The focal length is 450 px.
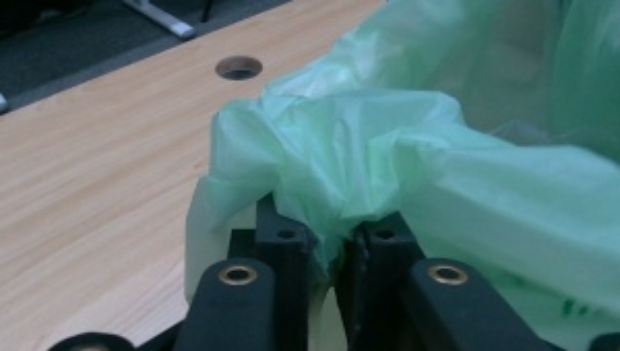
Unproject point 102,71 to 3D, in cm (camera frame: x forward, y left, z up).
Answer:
(168.7, 79.8, 40.0)

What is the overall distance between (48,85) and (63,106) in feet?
4.66

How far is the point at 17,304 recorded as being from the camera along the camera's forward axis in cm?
26.4

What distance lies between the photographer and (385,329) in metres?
0.08

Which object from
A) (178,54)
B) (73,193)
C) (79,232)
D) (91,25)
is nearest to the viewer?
(79,232)

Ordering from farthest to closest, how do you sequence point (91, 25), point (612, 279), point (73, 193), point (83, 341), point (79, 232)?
point (91, 25) > point (73, 193) > point (79, 232) > point (612, 279) > point (83, 341)

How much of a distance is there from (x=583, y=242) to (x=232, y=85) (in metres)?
0.40

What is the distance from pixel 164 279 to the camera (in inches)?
11.17

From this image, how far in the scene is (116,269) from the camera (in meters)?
0.29

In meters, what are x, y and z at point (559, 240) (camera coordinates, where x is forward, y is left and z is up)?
(0.098, -0.053, -0.014)

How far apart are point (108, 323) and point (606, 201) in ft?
0.85

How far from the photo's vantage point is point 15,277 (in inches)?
10.94

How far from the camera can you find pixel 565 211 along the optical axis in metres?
0.10

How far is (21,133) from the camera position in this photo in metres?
0.39

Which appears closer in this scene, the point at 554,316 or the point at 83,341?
the point at 83,341

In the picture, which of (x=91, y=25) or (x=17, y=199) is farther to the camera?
(x=91, y=25)

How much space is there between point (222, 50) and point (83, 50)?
158.4 centimetres

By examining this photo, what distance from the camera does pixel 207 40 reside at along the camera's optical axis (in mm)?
522

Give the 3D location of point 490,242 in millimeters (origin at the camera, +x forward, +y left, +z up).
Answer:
(102, -40, -15)

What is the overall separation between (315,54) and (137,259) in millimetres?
309

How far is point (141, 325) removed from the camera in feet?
0.85

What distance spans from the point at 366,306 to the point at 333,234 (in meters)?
0.02

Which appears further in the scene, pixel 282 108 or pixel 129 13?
pixel 129 13
